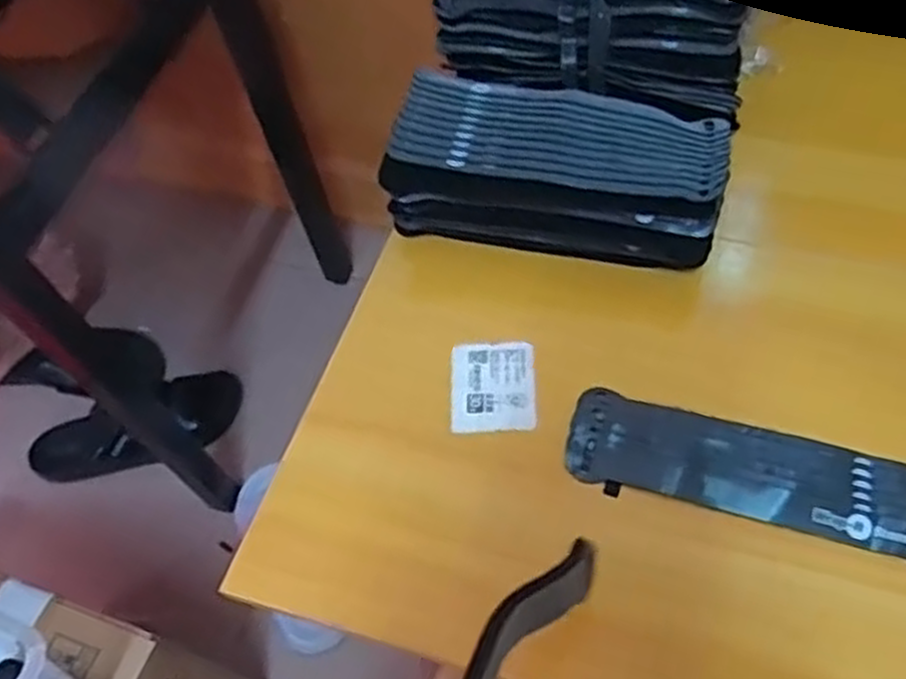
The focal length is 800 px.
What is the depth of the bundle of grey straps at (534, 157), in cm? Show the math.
Edges: (385, 146), (723, 197)
Real size ~ 21.5 cm
Size in pixels = sqrt((723 - 385)**2 + (197 - 146)**2) = 342 px
Distance from the camera = focal length * real size / size in pixels = 800 * 21.5 / 342 = 50.3 cm
